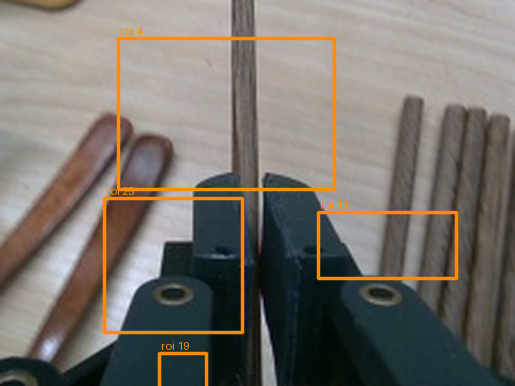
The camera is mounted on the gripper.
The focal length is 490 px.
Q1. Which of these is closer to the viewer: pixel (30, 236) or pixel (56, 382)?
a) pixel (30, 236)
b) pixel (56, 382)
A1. b

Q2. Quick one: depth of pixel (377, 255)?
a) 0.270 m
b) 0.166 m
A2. b

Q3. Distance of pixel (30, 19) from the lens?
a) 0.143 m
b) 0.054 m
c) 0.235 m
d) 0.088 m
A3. c

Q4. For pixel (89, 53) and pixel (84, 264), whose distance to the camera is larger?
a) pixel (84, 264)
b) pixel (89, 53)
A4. b

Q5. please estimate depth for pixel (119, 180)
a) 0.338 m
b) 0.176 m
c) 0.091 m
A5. b

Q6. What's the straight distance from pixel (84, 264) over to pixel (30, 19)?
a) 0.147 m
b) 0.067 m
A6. a

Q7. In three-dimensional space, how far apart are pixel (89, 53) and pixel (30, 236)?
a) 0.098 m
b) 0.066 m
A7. a

